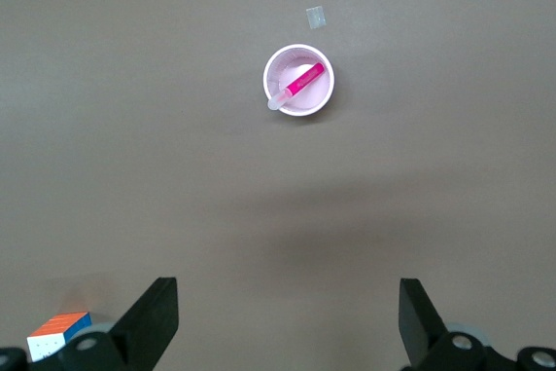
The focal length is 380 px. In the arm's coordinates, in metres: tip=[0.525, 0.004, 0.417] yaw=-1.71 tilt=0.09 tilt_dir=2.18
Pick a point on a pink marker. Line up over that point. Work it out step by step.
Pink marker: pixel (314, 72)
Where the gripper would land: (325, 144)
Offset right in the picture ≈ -0.013 m
Offset up in the picture ≈ 0.106 m
Picture right, in the arm's axes = (cos(yaw), sin(yaw)) = (cos(-1.71), sin(-1.71)) = (-0.139, -0.990)
Picture up, in the arm's axes = (-sin(yaw), cos(yaw)) = (0.990, -0.139)
Move = offset right * picture right + offset up * picture up = -0.013 * (-0.139, -0.990) + 0.106 * (0.990, -0.139) = (0.107, -0.002) m
Goal = tip + move = (0.525, 0.004) + (0.107, -0.002) = (0.632, 0.002) m
Distance to move = sqrt(0.107^2 + (-0.002)^2) = 0.107 m
Lined up before the move (within 0.02 m)? 0.107 >= 0.02, so no
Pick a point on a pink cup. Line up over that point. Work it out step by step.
Pink cup: pixel (293, 59)
Where the gripper would land: (325, 144)
Offset right in the picture ≈ -0.042 m
Offset up in the picture ≈ 0.124 m
Picture right, in the arm's axes = (cos(yaw), sin(yaw)) = (cos(-1.71), sin(-1.71)) = (-0.139, -0.990)
Picture up, in the arm's axes = (-sin(yaw), cos(yaw)) = (0.990, -0.139)
Move = offset right * picture right + offset up * picture up = -0.042 * (-0.139, -0.990) + 0.124 * (0.990, -0.139) = (0.129, 0.024) m
Goal = tip + move = (0.525, 0.004) + (0.129, 0.024) = (0.654, 0.028) m
Distance to move = sqrt(0.129^2 + 0.024^2) = 0.131 m
Lined up before the move (within 0.02 m)? 0.131 >= 0.02, so no
